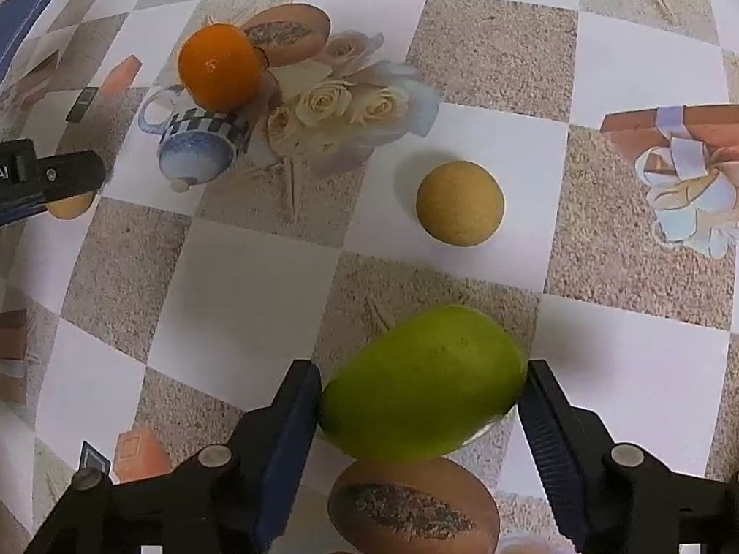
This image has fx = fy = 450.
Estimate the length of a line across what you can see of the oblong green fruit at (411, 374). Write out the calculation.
True size ≈ 3.3 cm
Edge pixels: (382, 335), (462, 444)
Size in the image = √((462 − 382)² + (444 − 335)²) = 135 px
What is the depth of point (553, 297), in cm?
13.1
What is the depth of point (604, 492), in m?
0.069
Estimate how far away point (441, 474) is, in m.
0.121
